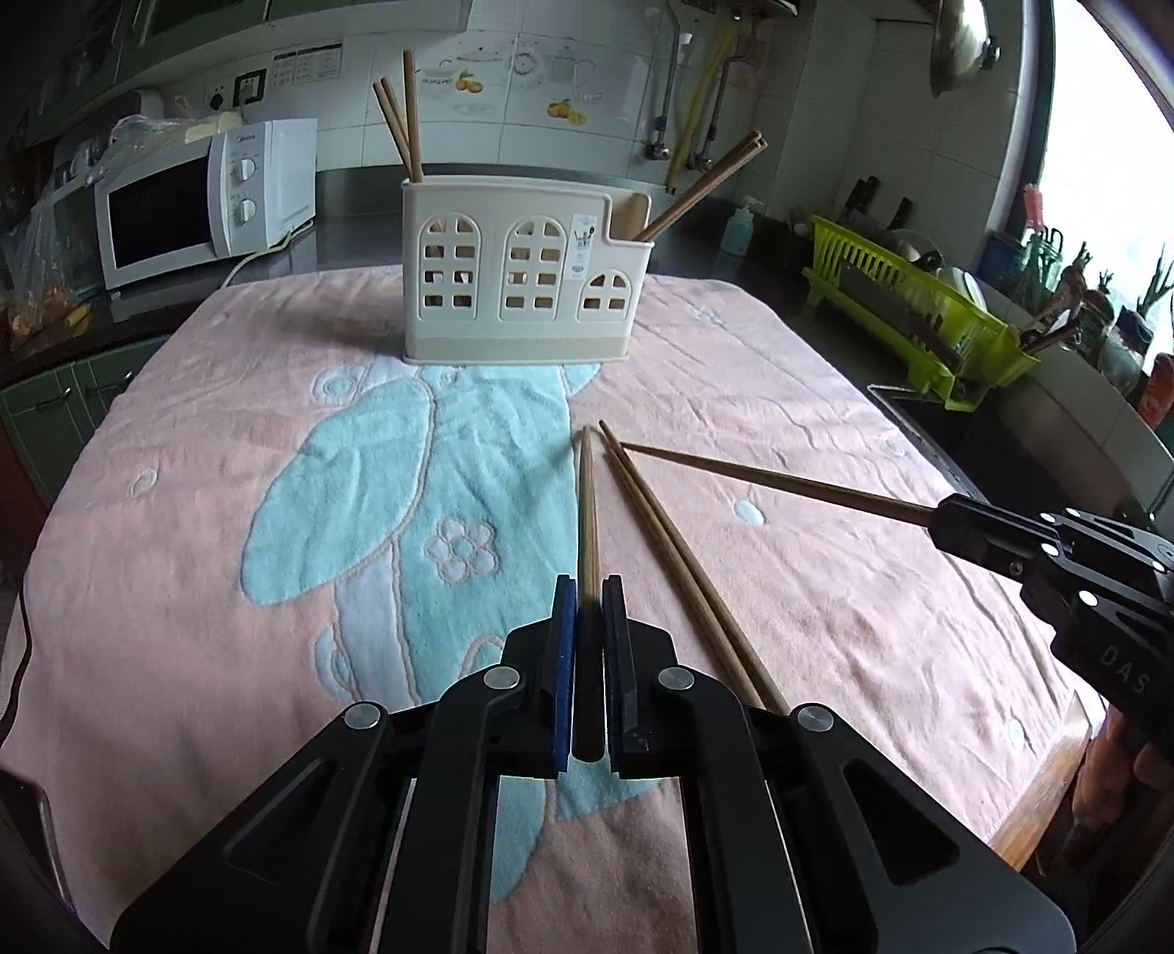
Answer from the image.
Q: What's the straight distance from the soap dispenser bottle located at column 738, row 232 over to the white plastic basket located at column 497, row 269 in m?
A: Approximately 0.928 m
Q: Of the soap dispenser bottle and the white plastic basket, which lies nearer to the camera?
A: The white plastic basket
